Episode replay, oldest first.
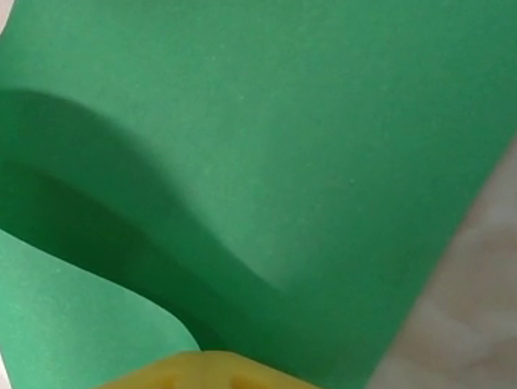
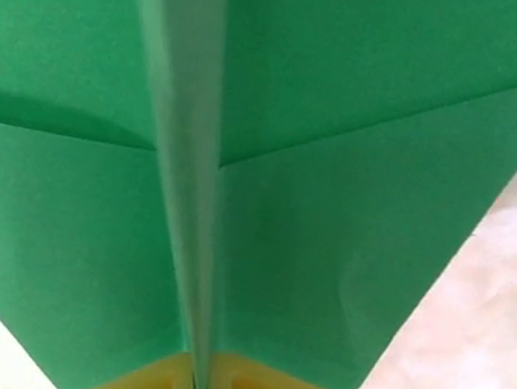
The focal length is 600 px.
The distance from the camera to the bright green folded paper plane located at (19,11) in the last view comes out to 5 inches.
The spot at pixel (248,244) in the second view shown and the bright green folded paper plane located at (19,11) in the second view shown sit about 3 inches from each other.
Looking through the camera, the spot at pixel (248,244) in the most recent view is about 5 inches away.
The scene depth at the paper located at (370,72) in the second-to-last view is 4 inches.
